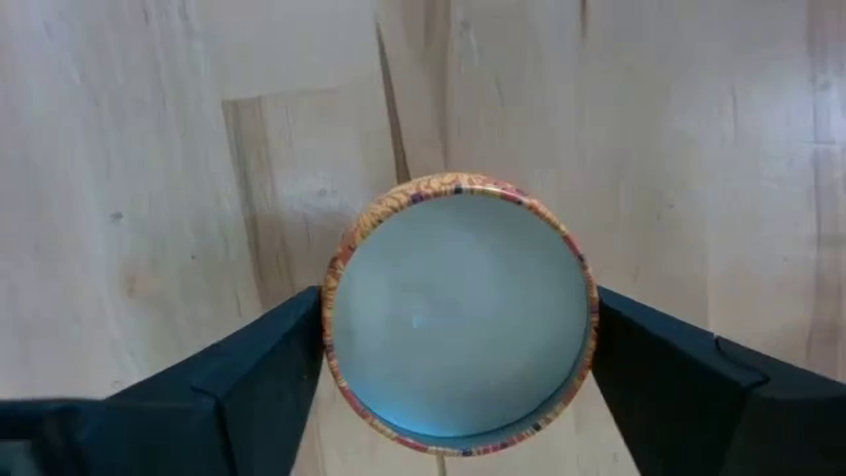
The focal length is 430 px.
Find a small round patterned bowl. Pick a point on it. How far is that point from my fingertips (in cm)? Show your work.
Where the fingertips would meet: at (462, 310), depth ~ 10.9 cm
Small round patterned bowl: at (459, 315), depth ~ 9.7 cm
Ahead = object depth - fingertip depth = 9.7 - 10.9 = -1.2 cm
Right of the fingertips ~ -0.2 cm
Down from the fingertips ~ -0.1 cm
Straight-line distance = sqrt(ahead**2 + right**2 + down**2) = sqrt((-1.2)**2 + (-0.2)**2 + (-0.1)**2) = 1.2 cm
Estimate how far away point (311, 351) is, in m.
0.090
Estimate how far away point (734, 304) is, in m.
0.130
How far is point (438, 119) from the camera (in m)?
0.118
